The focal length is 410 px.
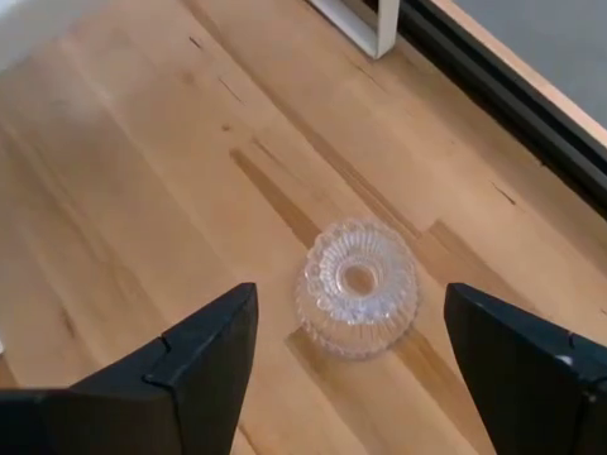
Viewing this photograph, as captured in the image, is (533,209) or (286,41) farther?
(286,41)

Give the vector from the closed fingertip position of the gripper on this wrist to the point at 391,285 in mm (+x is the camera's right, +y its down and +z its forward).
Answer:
(34, 13, 119)

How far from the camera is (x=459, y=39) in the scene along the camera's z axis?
9.49 inches

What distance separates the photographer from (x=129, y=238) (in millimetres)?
254

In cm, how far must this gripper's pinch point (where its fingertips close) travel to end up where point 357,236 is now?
12.9

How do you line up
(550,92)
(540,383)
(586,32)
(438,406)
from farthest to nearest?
(586,32), (550,92), (438,406), (540,383)

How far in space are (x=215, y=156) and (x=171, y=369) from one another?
21.2 centimetres

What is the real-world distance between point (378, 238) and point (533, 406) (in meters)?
0.168

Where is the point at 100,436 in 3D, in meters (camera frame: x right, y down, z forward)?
(-0.021, 0.021, 0.042)

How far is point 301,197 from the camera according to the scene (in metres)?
0.247

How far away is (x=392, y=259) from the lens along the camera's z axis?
0.757ft

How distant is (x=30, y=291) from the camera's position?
0.829 feet

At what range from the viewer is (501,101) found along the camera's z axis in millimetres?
228

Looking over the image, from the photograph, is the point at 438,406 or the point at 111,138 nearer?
the point at 438,406

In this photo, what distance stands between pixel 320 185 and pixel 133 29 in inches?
7.13

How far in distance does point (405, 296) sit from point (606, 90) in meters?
1.311

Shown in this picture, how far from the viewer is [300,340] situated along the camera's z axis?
226 millimetres

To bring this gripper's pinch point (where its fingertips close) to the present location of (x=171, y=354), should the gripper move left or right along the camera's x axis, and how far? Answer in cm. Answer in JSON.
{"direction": "left", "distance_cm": 3.7}

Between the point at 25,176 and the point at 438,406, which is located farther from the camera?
the point at 25,176

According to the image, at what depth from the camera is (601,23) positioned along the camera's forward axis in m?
1.207

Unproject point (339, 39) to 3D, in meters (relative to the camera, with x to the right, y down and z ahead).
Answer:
(0.024, -0.125, 0.272)

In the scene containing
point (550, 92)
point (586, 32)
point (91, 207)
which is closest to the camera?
point (550, 92)

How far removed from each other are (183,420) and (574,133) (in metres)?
0.239

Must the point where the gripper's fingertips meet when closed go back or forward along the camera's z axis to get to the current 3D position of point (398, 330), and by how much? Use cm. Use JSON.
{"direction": "forward", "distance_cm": 11.2}

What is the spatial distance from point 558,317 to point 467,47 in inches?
6.42

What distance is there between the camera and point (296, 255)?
0.782ft

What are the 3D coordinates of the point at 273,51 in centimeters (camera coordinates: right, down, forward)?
(-2.0, -11.8, 27.6)
